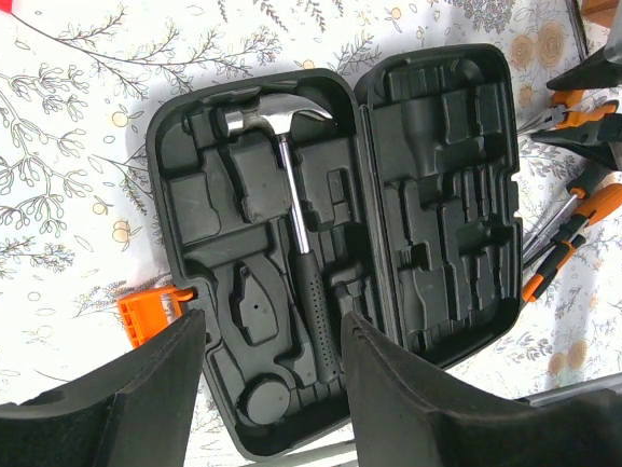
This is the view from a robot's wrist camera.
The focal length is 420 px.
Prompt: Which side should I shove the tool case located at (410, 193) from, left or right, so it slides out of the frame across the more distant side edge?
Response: Right.

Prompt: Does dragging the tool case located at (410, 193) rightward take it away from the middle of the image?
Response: Yes.

